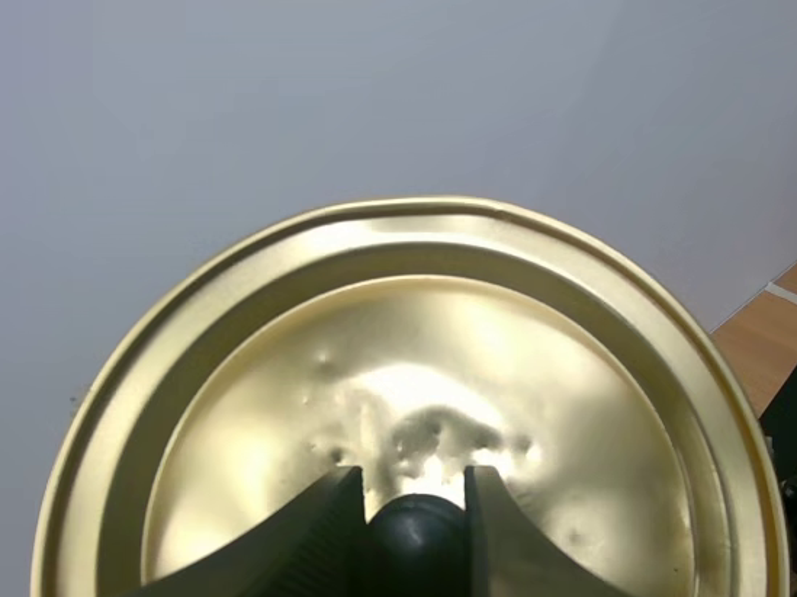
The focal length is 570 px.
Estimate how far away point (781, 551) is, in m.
0.13
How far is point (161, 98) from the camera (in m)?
0.28
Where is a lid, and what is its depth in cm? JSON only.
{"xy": [411, 340], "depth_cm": 15.0}
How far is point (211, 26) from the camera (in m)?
0.28
